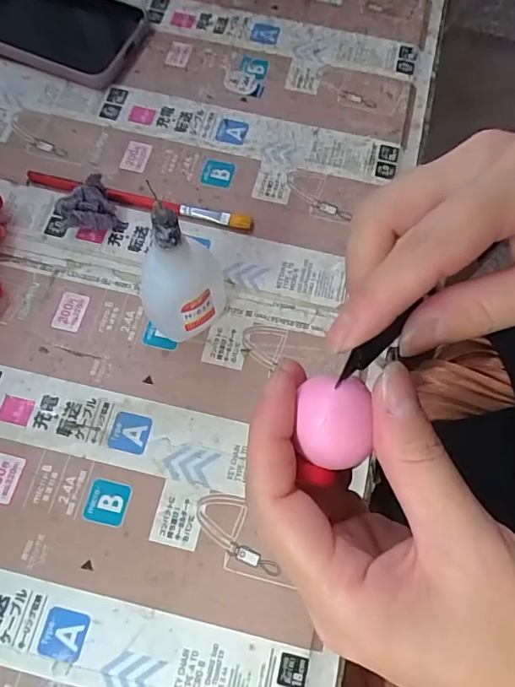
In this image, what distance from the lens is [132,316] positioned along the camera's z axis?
28.7cm

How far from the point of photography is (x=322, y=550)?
0.431 ft

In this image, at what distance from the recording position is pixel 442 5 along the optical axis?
0.400 meters

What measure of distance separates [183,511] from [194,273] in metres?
0.119

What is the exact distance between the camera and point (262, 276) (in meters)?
0.298

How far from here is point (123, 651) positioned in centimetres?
22.6

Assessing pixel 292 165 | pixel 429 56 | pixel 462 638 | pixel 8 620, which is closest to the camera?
pixel 462 638

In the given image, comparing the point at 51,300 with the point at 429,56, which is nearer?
the point at 51,300

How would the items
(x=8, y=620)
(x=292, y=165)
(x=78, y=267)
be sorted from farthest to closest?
1. (x=292, y=165)
2. (x=78, y=267)
3. (x=8, y=620)

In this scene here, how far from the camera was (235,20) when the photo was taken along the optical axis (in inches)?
14.97

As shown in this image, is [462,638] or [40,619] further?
[40,619]

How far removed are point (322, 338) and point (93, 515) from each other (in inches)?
6.01

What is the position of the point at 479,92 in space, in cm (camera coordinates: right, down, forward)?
(59.0, -66.6, 131.1)

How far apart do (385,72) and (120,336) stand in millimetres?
270

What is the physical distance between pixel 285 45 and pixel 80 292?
0.243m

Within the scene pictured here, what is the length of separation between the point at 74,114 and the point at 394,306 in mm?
301

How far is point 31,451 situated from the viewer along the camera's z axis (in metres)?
0.258

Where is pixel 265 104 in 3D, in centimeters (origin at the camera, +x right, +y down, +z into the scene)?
(0.6, -16.9, 34.9)

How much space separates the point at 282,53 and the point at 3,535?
1.198ft

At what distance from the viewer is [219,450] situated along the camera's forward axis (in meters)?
0.260

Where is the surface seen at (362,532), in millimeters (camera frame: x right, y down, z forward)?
(34, 61, 159)

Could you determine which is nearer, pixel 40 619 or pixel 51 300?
pixel 40 619

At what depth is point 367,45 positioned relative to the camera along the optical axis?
36.9 cm
